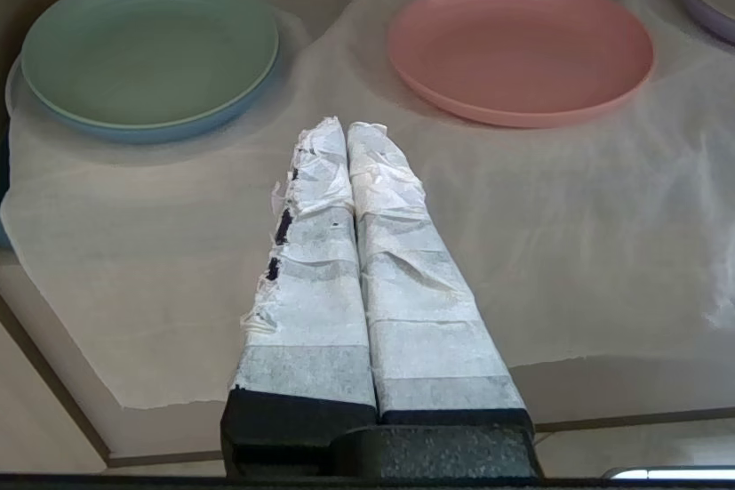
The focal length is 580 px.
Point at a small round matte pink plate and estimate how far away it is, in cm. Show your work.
Location: (519, 51)
Opposite edges: (388, 52), (652, 52)
Size in the image = 652 − 388 = 264 px
Physical size ≈ 19.9 cm
Depth = focal length × physical size / size in the image = 580 × 19.9 / 264 = 43.7 cm
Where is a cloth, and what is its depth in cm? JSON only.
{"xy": [653, 228], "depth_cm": 42.0}
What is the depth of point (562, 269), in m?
0.434
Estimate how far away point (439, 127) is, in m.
0.410
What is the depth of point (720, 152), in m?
0.412
